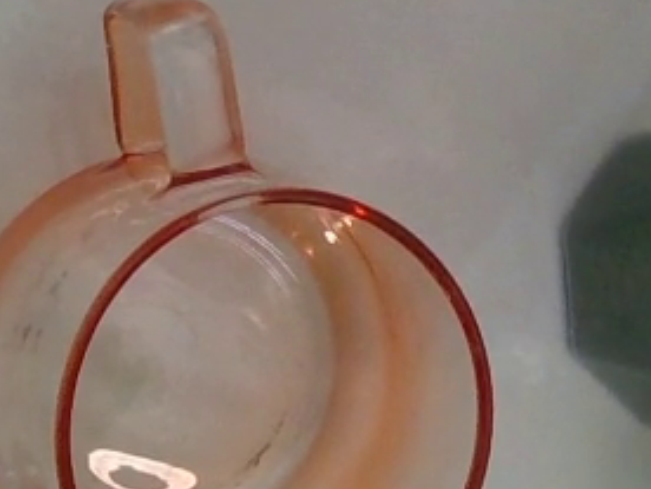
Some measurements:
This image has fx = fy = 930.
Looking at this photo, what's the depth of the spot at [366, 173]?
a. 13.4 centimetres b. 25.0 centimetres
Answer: b.
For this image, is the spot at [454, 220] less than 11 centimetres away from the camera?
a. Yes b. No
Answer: b.
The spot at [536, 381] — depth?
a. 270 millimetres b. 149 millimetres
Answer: a.
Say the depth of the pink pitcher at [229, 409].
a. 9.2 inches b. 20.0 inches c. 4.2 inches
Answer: a.
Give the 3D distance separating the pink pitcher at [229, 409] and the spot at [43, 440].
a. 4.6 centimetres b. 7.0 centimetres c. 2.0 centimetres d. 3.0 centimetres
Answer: a.
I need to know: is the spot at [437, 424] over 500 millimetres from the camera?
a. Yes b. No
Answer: b.
